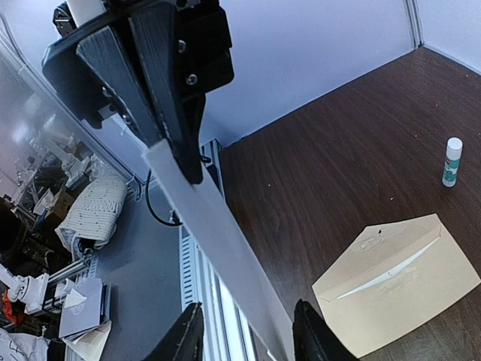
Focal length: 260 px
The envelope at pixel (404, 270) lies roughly 30.5 cm from the fingertips.
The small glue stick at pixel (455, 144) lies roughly 35.6 cm from the fingertips.
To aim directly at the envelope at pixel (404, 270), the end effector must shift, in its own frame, down.
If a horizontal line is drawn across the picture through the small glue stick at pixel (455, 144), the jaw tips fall below it.
